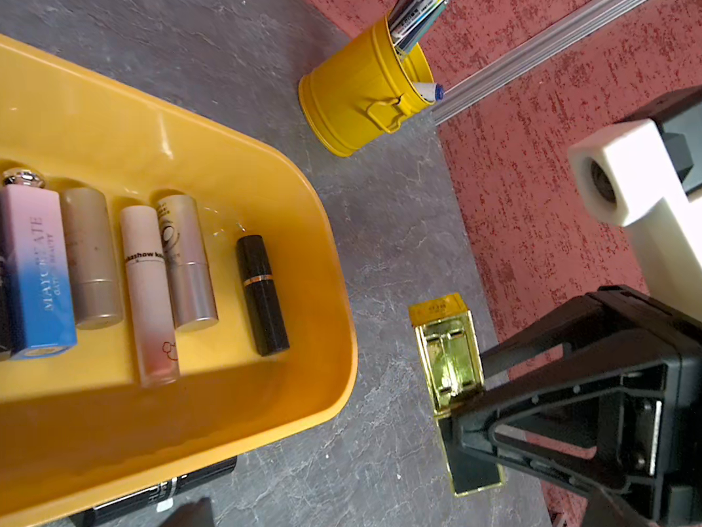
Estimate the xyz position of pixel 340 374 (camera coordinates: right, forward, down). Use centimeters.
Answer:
(-0.5, 29.0, 6.8)

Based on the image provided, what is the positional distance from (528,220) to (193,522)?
790 millimetres

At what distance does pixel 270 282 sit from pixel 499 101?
691 millimetres

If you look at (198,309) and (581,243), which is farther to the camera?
(581,243)

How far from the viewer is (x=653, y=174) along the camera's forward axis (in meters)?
0.142

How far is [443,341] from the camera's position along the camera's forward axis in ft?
0.545

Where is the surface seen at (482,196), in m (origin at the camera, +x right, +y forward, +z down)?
(0.260, 0.839, -0.122)

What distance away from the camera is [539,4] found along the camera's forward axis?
0.704 meters

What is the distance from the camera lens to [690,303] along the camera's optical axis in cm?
15.7

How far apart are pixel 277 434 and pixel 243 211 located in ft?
0.535

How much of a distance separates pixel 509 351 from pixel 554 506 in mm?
683

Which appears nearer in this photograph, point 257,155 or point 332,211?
point 257,155

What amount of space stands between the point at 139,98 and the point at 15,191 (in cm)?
6.5

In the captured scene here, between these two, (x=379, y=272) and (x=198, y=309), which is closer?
(x=198, y=309)

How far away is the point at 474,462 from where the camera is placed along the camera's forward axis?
172mm

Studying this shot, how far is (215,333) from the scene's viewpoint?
0.292 meters

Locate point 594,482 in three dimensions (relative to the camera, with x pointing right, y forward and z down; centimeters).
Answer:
(9.1, 15.4, 7.6)

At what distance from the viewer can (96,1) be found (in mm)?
312

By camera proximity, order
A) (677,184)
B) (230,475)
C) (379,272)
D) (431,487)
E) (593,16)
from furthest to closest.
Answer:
(593,16) → (379,272) → (431,487) → (230,475) → (677,184)

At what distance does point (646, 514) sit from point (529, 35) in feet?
2.638

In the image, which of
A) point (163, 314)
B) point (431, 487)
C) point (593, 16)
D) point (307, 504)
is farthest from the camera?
point (593, 16)

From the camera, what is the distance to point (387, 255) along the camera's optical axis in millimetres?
517

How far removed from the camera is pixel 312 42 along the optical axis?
536 mm
